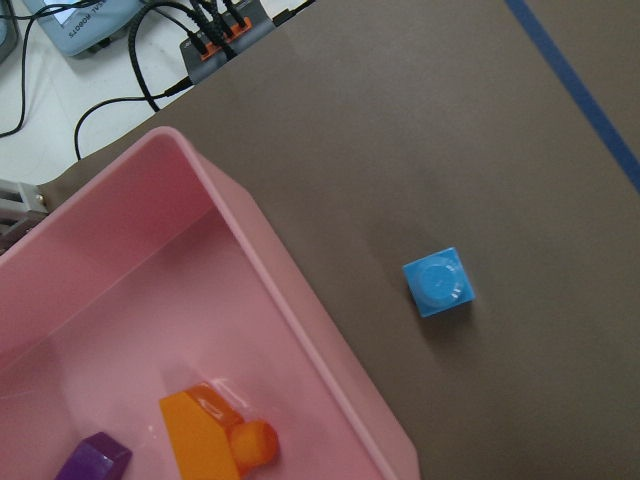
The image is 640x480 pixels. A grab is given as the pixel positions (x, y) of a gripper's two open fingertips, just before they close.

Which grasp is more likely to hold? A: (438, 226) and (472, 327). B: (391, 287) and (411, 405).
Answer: A

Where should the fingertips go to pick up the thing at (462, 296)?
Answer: [[394, 297], [481, 265]]

